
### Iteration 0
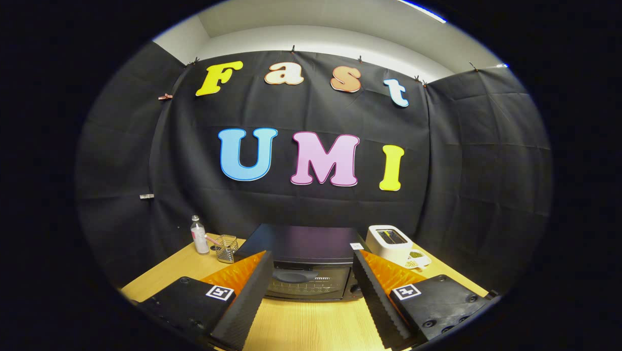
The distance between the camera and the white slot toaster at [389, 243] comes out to 430 mm.
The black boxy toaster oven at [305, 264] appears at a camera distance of 283 mm.
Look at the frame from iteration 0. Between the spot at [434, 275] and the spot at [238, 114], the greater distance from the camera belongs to the spot at [238, 114].

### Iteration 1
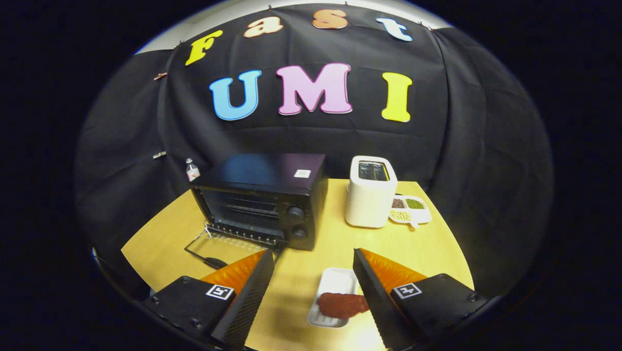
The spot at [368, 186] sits 371 mm from the camera.
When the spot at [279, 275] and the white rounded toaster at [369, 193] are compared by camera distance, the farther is the white rounded toaster at [369, 193].
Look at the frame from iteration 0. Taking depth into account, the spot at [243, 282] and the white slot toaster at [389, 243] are 482 mm apart.
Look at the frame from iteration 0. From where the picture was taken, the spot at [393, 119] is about 917 mm away.
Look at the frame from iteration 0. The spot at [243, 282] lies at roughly 77 mm from the camera.
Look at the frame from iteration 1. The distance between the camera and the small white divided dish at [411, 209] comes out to 450 mm.
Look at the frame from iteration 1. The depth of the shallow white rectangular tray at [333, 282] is 234 mm.
